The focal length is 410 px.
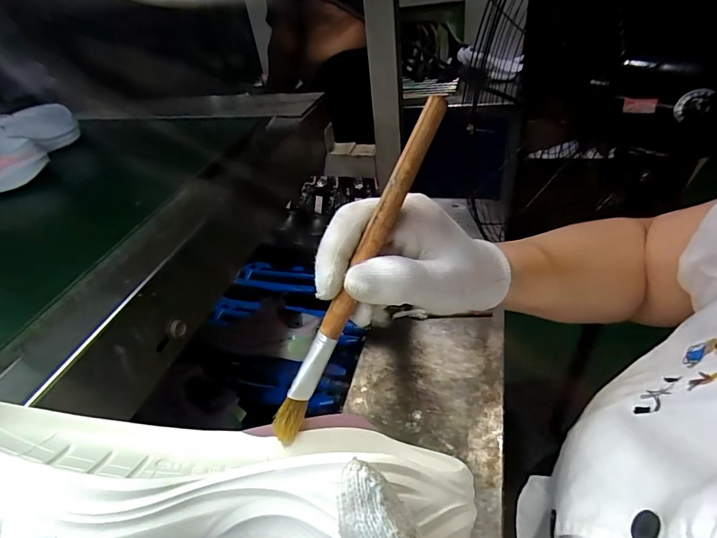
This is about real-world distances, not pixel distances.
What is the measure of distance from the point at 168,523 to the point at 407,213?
0.163 m

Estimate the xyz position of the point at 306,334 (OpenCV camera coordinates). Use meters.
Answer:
(-0.096, 0.121, 0.758)

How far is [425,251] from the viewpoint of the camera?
0.218 m

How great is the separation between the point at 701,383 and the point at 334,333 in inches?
7.74

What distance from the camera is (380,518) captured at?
14.7 centimetres

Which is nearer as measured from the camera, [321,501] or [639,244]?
[321,501]

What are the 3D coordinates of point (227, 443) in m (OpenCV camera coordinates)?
(-0.070, 0.093, 0.218)

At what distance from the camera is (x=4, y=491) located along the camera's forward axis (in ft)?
0.416

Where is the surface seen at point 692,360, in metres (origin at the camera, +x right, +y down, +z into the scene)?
(0.194, 0.053, 0.237)

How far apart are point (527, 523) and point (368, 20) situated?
1.958 feet

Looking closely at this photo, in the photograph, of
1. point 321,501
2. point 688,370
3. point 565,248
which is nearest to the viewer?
point 321,501

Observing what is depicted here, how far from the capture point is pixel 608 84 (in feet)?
2.245

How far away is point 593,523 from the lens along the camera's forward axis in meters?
0.231

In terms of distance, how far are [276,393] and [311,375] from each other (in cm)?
54.6

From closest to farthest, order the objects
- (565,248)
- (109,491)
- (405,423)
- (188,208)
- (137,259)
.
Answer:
1. (109,491)
2. (565,248)
3. (137,259)
4. (188,208)
5. (405,423)

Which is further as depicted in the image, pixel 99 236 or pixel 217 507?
pixel 99 236

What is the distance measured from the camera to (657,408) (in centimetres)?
23.3

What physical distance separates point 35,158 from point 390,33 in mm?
473

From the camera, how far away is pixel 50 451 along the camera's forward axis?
0.597 feet

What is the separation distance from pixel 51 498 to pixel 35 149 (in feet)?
1.693

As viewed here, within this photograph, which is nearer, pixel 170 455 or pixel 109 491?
pixel 109 491

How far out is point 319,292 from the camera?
0.203m

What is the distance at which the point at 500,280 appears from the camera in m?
0.252
